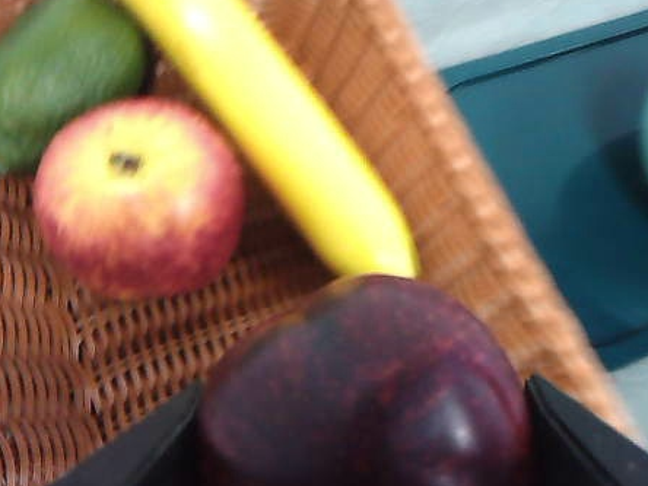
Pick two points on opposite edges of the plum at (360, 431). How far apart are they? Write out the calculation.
True size ≈ 5.1 cm
Endpoints: (199, 431), (530, 431)
Size in pixels = 530 − 199 = 331 px
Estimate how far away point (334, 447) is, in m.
0.09
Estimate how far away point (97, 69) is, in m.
0.25
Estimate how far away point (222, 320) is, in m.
0.27
